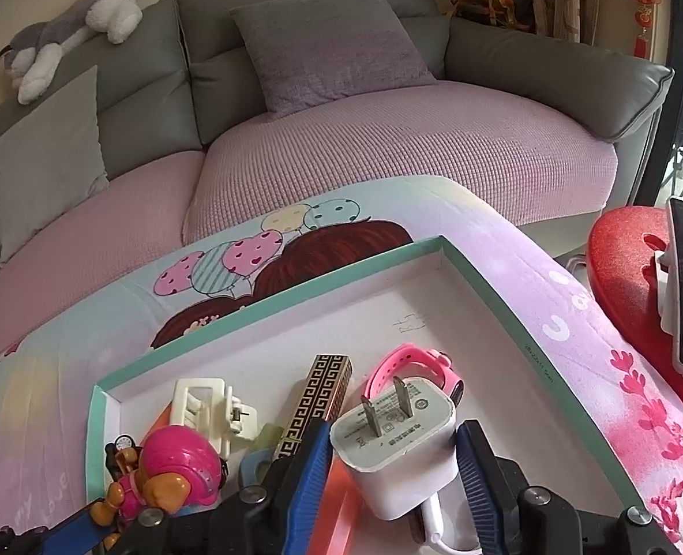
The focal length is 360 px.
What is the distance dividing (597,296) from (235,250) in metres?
0.34

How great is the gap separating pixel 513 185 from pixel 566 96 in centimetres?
33.3

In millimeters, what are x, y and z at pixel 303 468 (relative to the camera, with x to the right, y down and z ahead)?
(-11, 50, 84)

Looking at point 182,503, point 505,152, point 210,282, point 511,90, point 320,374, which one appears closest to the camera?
point 182,503

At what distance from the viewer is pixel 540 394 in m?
0.17

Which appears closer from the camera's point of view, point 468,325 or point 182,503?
point 182,503

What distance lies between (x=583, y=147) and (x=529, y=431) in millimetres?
610

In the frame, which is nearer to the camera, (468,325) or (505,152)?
(468,325)

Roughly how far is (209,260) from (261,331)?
0.463ft

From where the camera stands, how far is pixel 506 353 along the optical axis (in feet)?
0.63

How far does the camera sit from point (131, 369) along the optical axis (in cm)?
22.7

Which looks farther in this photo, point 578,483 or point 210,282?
point 210,282

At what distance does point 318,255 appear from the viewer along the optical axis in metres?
0.31

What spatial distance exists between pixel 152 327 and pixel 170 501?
0.21m

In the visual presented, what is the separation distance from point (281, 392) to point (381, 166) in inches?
13.84

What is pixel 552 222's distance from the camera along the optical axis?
1.916ft

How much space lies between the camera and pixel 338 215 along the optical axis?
13.89 inches

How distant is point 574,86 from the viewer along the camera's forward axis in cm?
56.3

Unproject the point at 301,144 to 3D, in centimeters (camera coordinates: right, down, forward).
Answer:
(-6.8, -21.4, 54.2)

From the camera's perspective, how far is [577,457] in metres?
0.14

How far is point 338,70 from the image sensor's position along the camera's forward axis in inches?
28.07

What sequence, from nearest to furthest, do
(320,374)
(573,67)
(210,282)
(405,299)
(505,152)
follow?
(320,374) < (405,299) < (210,282) < (505,152) < (573,67)

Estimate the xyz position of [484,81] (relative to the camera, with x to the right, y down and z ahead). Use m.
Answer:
(0.347, -0.536, 0.781)
